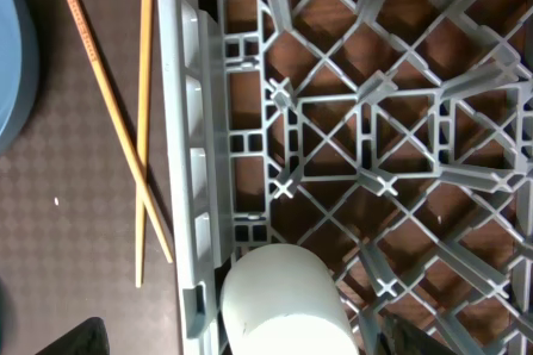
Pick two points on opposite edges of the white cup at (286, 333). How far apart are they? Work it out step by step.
Actual size ≈ 5.8 cm
Endpoints: (232, 352), (344, 313)
Size in the image = sqrt((344 - 232)^2 + (352 - 313)^2) = 119 px
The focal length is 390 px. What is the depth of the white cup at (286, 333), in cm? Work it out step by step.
Depth = focal length * actual size / size in the image = 390 * 5.8 / 119 = 19.0 cm
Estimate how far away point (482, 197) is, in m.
0.26
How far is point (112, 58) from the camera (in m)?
0.30
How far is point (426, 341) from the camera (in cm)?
7.4
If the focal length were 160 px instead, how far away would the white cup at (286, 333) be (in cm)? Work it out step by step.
Depth = focal length * actual size / size in the image = 160 * 5.8 / 119 = 7.8 cm
